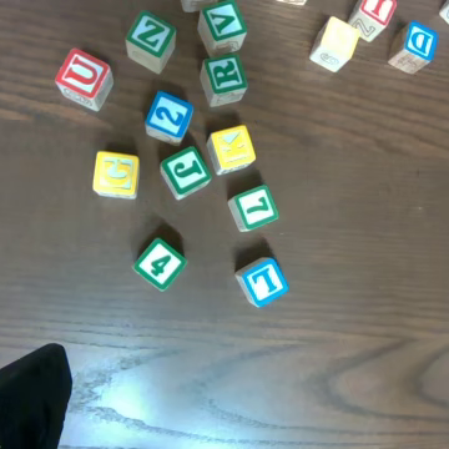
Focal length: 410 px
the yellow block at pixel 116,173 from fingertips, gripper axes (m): 0.109 left, 0.026 down, 0.217 forward
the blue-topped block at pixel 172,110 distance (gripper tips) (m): 0.261
